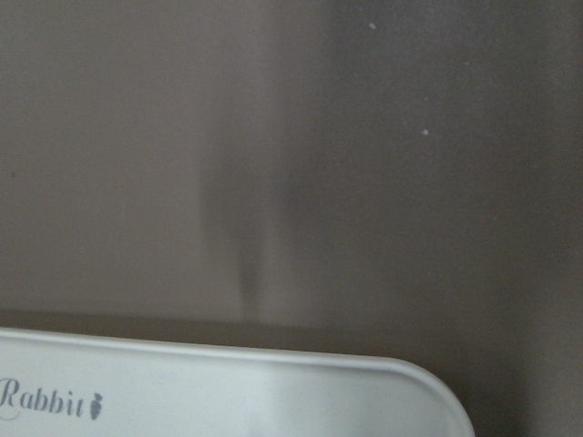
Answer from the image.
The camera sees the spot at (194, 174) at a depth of eight inches.
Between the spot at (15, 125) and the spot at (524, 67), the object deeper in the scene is the spot at (15, 125).
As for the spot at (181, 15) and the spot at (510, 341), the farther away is the spot at (181, 15).
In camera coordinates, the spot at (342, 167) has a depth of seven inches.
